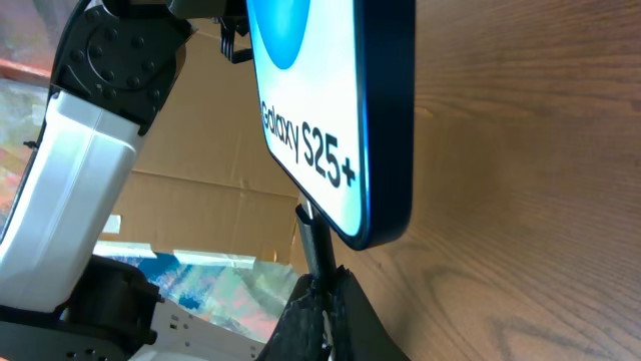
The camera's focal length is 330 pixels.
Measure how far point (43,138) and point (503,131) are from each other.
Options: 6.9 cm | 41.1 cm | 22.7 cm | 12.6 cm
41.1 cm

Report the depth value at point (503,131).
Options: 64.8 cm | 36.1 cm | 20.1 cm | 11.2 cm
36.1 cm

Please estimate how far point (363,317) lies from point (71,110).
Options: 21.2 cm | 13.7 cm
21.2 cm

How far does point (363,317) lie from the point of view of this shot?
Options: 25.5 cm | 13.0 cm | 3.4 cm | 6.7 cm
6.7 cm

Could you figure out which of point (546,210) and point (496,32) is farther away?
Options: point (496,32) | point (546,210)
point (496,32)

